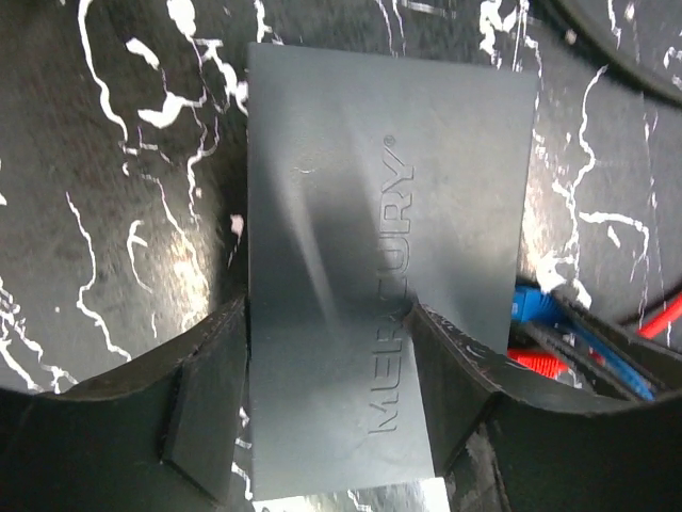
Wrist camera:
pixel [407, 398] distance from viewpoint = 157 mm
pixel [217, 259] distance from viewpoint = 163 mm
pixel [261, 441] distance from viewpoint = 148 mm
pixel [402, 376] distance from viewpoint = 154 mm
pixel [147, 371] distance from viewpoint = 82 mm
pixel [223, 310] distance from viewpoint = 127 mm
